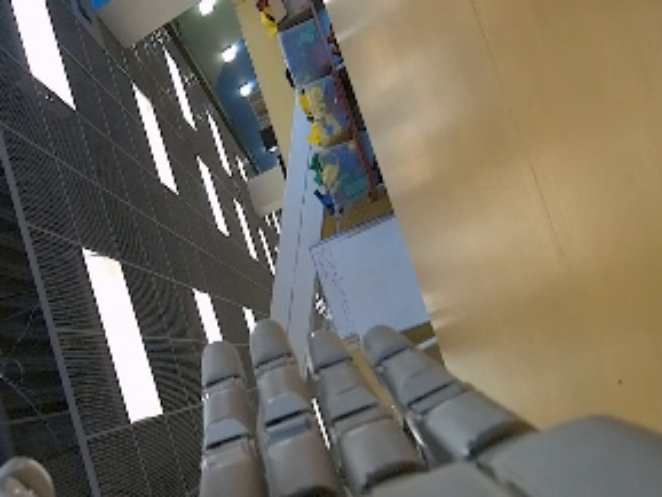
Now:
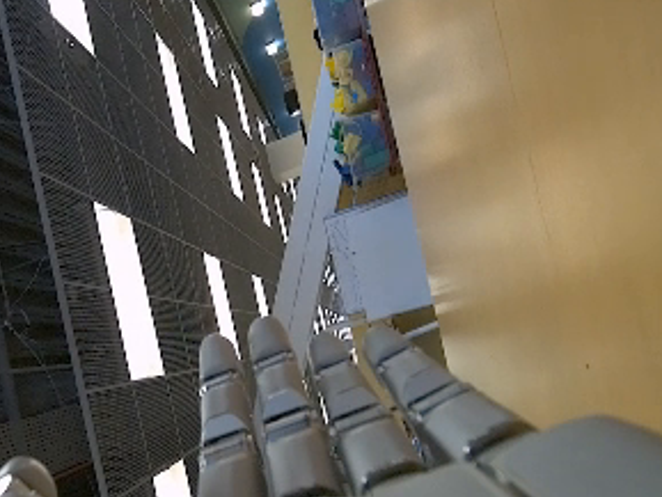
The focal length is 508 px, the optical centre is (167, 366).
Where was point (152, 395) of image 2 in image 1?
[151, 435]
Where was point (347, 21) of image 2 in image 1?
[315, 59]
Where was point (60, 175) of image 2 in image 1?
[49, 225]
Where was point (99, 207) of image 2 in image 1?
[88, 253]
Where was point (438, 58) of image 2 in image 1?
[418, 80]
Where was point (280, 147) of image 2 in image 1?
[260, 182]
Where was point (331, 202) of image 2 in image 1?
[315, 231]
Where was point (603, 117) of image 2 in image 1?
[611, 119]
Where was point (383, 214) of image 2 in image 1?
[370, 237]
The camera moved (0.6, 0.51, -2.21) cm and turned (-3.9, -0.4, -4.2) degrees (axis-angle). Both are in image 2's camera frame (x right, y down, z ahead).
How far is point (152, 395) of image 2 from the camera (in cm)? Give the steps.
In image 1: (151, 435)
Lens distortion: small
Without the rotation = (151, 435) rotated by (3.9, 0.4, 4.2) degrees = (151, 399)
Shift in y = 399 - 395 = 4 px, too small to triangulate
Depth ≈ 389.8 cm
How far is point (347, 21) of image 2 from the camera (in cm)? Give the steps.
In image 1: (315, 59)
Lens distortion: small, but non-square pixels can throw off triangulation
Depth ≈ 460.7 cm
